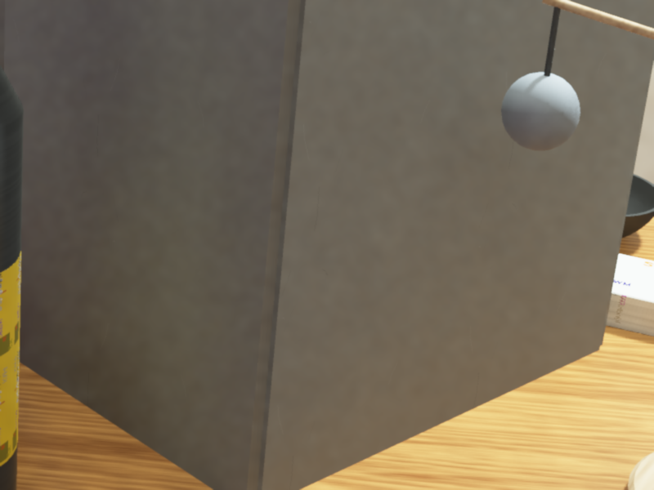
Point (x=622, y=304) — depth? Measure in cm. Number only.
118.6
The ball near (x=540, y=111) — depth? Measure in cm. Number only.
88.4
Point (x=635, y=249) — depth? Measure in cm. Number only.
133.0
